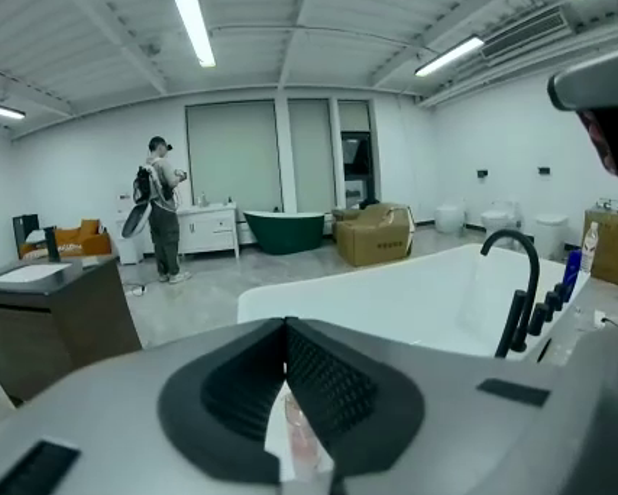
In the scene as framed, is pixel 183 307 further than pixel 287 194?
No

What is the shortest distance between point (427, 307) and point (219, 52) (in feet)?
10.951

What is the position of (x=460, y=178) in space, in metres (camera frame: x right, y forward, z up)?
(2.924, 3.668, 1.202)

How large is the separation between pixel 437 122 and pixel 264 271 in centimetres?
445.1

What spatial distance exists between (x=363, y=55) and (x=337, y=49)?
1.464 feet

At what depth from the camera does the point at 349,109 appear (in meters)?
3.484

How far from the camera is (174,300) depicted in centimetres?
186.1

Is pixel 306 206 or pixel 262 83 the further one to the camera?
pixel 306 206

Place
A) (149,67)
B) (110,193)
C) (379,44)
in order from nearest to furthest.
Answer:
1. (149,67)
2. (379,44)
3. (110,193)

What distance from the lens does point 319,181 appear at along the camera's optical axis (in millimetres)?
3699

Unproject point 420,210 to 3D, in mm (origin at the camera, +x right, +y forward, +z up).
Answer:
(2290, 4263, 700)

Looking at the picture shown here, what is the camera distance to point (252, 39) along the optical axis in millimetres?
1804

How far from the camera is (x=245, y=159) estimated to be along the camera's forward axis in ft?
10.675

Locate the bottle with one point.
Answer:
(297, 432)

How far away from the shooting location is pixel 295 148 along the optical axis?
3434 mm

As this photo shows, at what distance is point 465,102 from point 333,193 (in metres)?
3.023

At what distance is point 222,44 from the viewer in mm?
1762

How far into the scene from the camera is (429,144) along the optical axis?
396.6 cm
